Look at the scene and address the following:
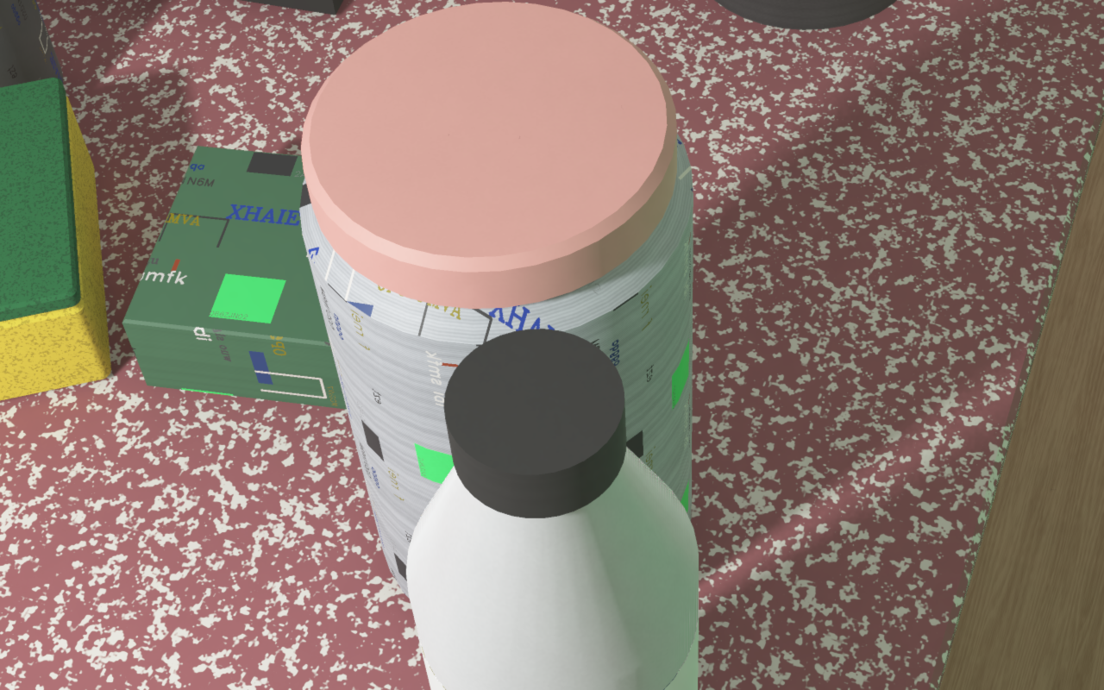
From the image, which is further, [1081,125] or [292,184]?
[1081,125]

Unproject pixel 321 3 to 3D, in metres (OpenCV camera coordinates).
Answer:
(-0.078, -0.116, 0.604)

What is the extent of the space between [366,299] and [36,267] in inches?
6.77

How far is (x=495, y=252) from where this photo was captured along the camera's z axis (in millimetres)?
338

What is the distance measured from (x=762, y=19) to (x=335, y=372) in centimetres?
20.2

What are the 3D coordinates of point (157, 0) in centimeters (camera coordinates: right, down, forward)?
(-13.8, -12.0, 61.9)

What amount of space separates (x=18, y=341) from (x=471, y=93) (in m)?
0.191

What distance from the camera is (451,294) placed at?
34.4cm

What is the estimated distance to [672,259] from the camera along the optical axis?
14.28 inches

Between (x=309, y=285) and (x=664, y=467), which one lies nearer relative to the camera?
(x=664, y=467)

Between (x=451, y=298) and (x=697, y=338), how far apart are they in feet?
0.588

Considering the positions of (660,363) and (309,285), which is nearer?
(660,363)

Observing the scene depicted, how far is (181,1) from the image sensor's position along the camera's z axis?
2.029 ft

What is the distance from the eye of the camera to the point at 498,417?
0.292 meters

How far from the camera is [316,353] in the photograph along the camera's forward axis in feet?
1.591

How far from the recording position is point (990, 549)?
1.447m

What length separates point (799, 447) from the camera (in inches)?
19.21
